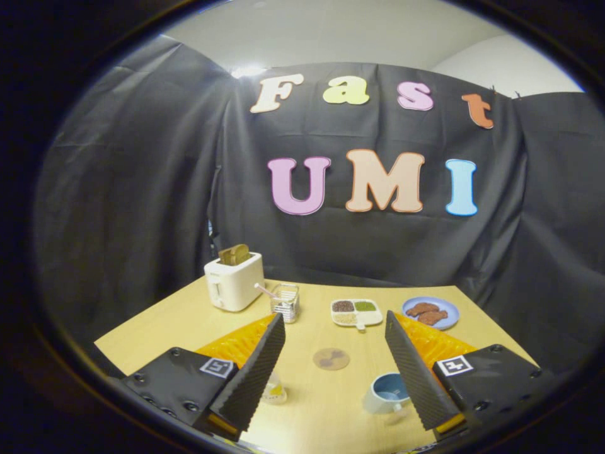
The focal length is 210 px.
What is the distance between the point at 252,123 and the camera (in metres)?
0.94

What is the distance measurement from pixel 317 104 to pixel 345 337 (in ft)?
3.59

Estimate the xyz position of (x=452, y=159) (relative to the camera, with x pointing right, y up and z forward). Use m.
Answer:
(0.684, 0.384, 0.733)

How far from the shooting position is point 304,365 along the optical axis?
36.1 centimetres

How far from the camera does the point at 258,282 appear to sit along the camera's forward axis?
67.7cm

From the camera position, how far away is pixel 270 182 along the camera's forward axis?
942mm

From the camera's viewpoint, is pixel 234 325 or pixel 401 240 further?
pixel 401 240

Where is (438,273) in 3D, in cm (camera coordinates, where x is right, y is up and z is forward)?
(63.3, -25.1, 79.5)

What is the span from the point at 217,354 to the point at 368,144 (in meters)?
0.94

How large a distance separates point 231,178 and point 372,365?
101.8 centimetres

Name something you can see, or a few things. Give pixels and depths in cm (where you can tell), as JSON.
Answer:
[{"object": "white toaster", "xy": [234, 281], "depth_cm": 54.7}, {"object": "blue plate", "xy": [432, 312], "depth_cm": 48.1}, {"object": "coaster", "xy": [331, 359], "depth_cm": 37.6}, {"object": "worktop", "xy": [323, 403]}, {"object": "cup", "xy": [387, 392]}, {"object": "small clear holder", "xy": [285, 302]}]

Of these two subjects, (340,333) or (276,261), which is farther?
(276,261)

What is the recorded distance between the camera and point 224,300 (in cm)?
54.8

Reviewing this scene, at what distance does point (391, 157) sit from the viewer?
31.67 inches

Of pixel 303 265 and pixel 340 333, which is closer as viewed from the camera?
pixel 340 333

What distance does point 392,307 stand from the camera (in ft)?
1.87

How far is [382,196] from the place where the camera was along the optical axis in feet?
2.73

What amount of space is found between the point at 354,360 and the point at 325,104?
1.14 meters
